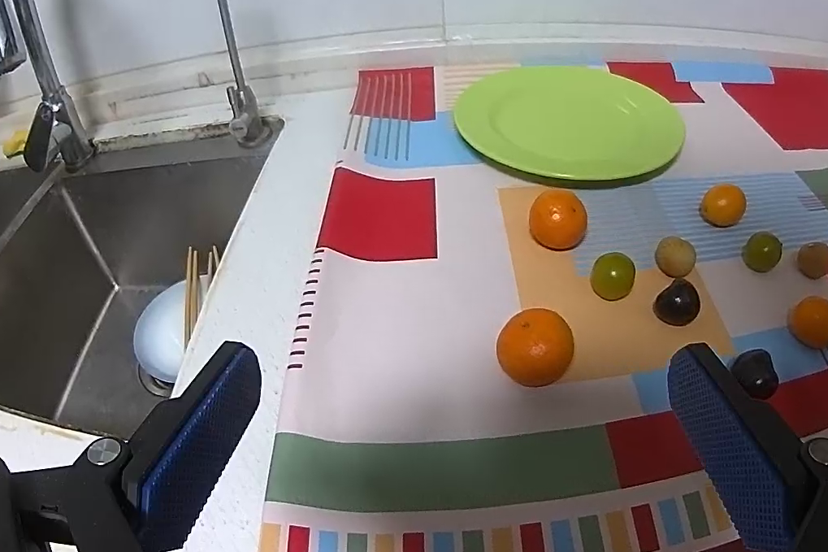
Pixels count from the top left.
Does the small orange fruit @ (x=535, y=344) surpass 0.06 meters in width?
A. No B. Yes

A

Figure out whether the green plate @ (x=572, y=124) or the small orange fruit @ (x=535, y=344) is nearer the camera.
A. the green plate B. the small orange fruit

B

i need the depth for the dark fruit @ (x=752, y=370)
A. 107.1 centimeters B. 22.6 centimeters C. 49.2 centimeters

B

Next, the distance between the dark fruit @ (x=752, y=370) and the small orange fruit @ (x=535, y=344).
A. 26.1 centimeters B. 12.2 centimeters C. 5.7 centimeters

B

